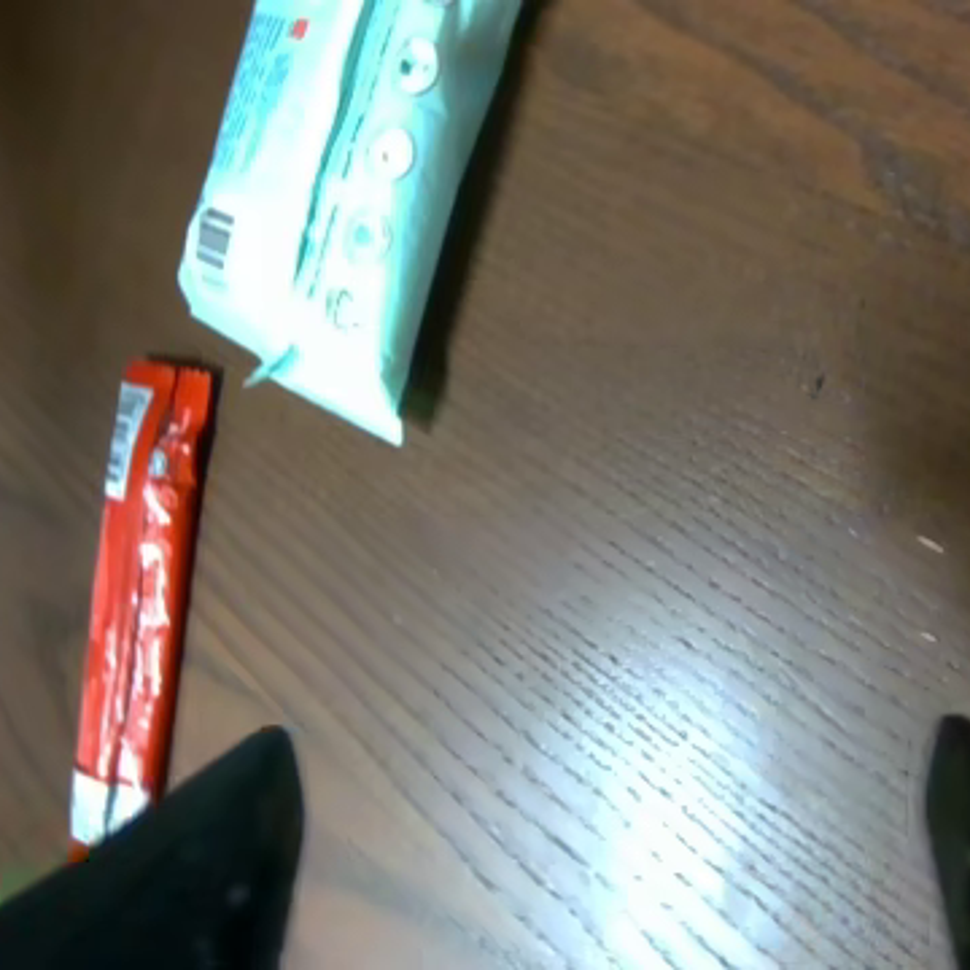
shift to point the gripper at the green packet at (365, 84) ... 0.055 m left, 0.071 m up.
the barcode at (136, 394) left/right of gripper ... Left.
